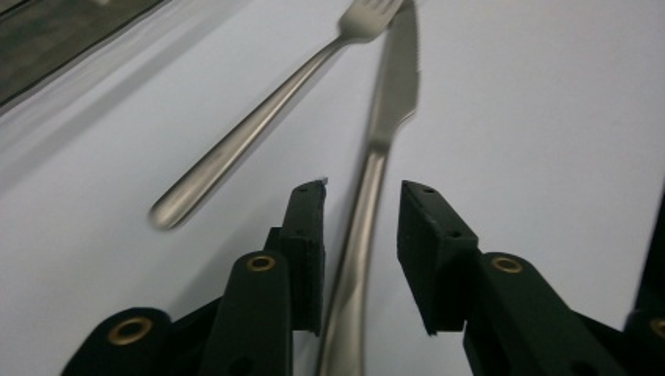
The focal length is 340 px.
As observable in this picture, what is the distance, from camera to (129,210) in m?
0.14

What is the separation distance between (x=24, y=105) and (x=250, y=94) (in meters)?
0.10

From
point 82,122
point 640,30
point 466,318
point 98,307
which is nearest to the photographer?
point 466,318

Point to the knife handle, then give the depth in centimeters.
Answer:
(356, 227), 14.4 centimeters

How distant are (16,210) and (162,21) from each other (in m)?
0.11

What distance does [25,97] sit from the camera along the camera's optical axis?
0.489ft

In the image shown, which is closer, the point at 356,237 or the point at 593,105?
the point at 356,237

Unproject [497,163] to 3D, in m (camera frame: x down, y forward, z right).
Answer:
(-0.012, 0.165, 0.080)

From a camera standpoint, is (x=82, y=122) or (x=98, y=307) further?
(x=82, y=122)

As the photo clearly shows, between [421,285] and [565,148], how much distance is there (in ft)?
0.46

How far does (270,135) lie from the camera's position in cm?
15.7

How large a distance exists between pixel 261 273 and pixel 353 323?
7.5cm

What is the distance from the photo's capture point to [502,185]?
161 millimetres

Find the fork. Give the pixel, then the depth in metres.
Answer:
[259,124], 0.158 metres

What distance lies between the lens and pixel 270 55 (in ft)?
0.57

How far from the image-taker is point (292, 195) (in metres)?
0.10

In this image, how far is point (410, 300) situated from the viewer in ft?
0.45

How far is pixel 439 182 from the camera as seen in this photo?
157 mm

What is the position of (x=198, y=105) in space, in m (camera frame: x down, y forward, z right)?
(-0.039, 0.158, -0.063)
